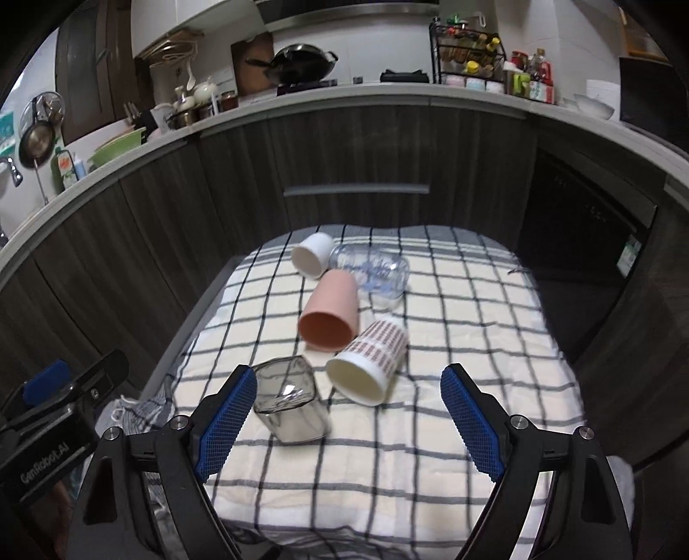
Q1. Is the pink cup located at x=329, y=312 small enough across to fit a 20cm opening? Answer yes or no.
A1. yes

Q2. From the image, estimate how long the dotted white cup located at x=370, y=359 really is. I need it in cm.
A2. 10.5cm or so.

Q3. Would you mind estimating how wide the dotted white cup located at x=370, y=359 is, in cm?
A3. Somewhere near 6.1cm.

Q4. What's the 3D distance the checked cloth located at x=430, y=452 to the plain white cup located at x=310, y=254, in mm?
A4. 352mm or so.

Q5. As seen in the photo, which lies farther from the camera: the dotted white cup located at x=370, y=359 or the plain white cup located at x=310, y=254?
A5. Looks like the plain white cup.

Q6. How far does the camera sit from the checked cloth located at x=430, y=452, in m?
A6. Maybe 0.243m.

